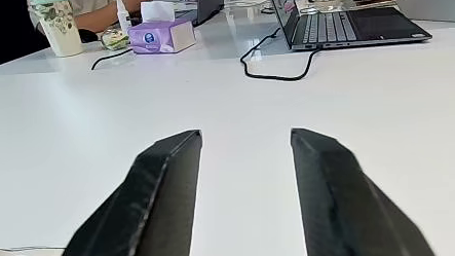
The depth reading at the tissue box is 71.5 cm.
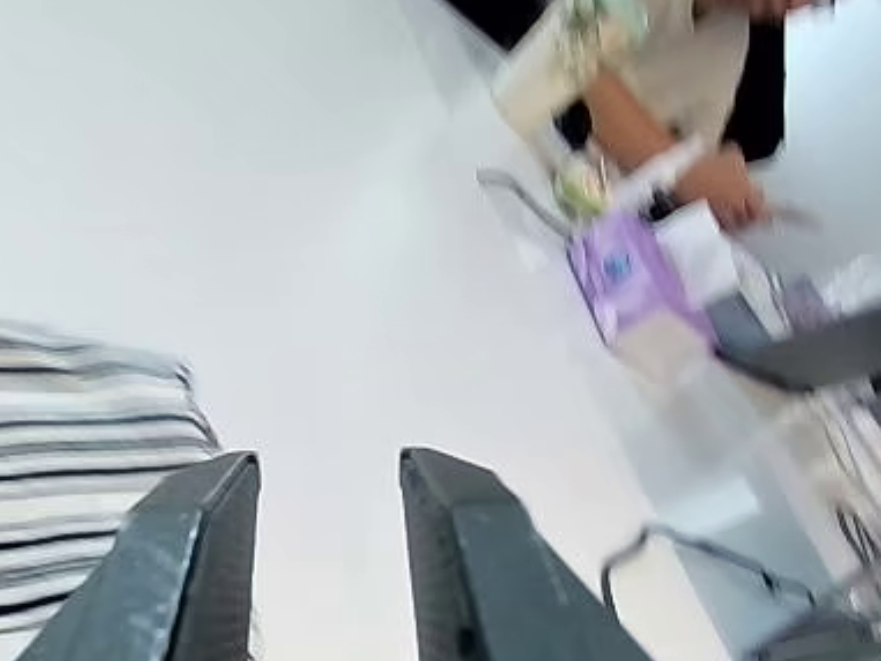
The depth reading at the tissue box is 62.2 cm.
